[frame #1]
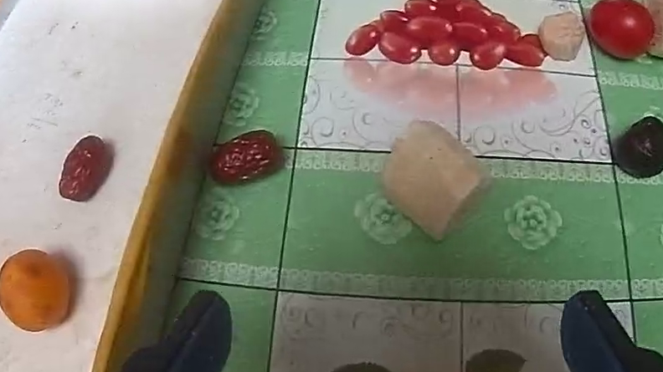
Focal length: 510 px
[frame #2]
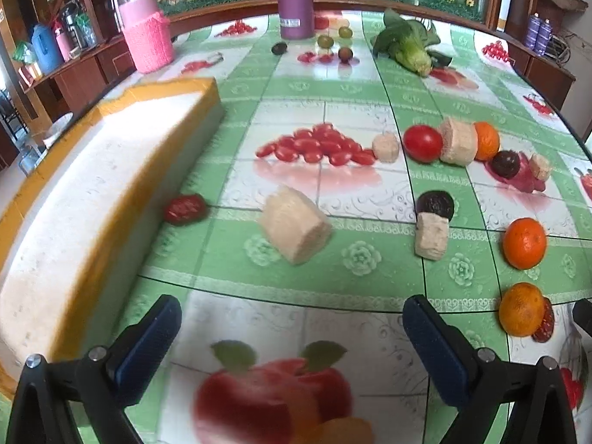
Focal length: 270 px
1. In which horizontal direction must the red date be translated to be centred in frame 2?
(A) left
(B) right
(B) right
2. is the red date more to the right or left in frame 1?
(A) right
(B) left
(B) left
